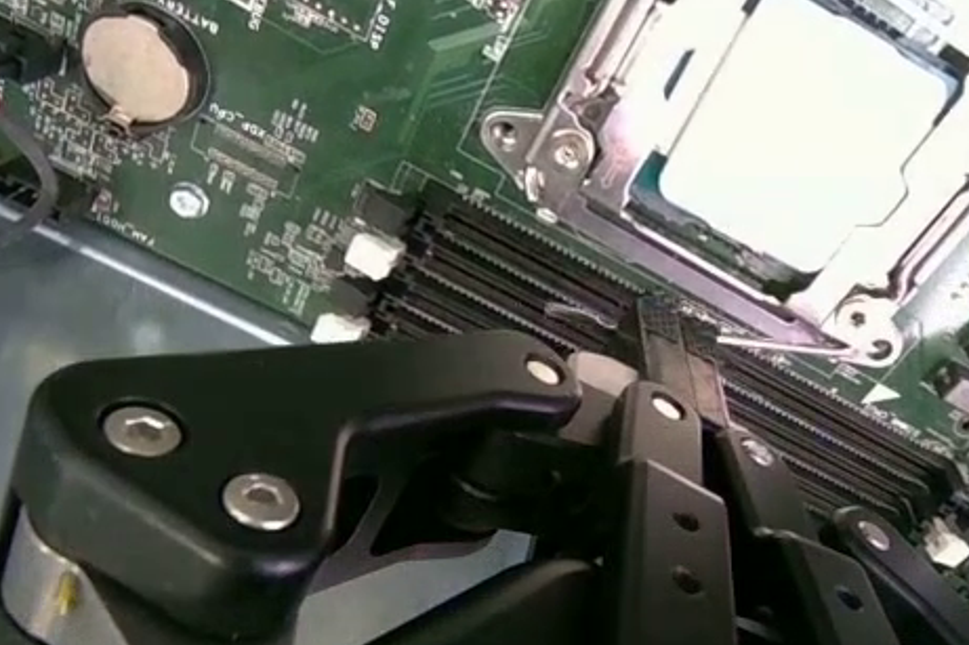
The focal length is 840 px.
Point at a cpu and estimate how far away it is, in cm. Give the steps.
Position in the image: (808, 118)
Opposite edges: (744, 244), (867, 31)
Size in the image = √((867 − 744)² + (244 − 31)²) = 246 px
Physical size ≈ 4.3 cm
Depth = focal length × physical size / size in the image = 840 × 4.3 / 246 = 14.7 cm
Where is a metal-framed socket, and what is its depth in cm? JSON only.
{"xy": [579, 108], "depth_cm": 15.6}
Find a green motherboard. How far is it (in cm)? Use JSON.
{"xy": [305, 97], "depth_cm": 16.3}
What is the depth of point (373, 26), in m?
0.155
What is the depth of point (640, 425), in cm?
11.0
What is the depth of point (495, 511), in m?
0.108
